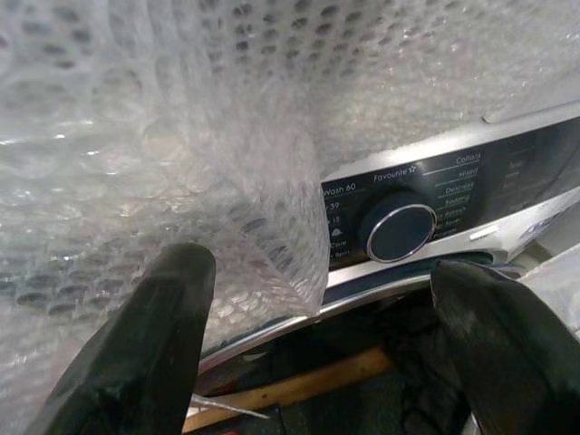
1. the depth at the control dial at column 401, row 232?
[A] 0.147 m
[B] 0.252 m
[B] 0.252 m
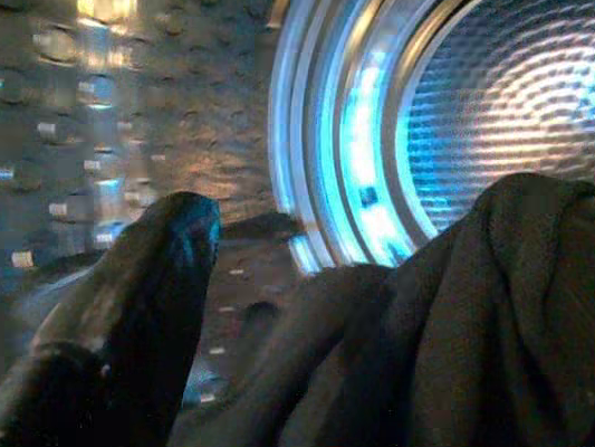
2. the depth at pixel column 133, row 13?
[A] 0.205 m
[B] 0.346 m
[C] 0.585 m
[B] 0.346 m
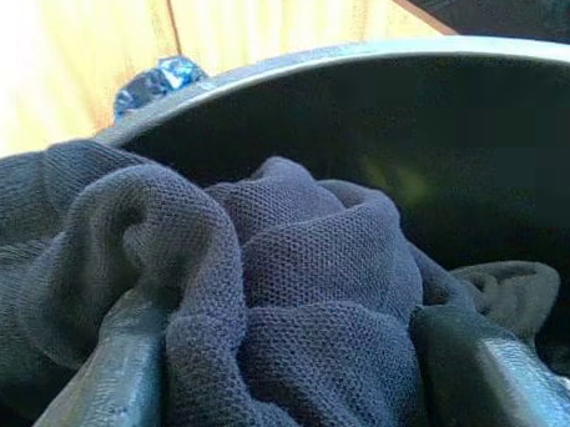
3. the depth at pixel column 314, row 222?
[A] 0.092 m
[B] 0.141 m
[A] 0.092 m
